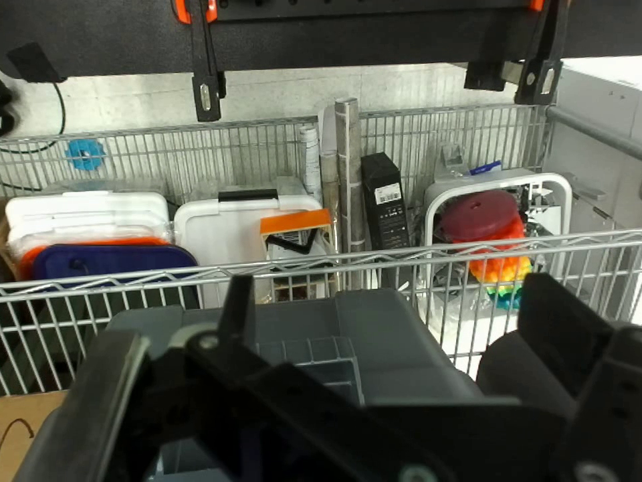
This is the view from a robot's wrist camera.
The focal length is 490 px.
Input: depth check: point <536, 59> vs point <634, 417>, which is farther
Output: Point <536, 59>
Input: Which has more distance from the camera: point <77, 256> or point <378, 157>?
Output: Point <378, 157>
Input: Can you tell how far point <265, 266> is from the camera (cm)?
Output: 54 centimetres
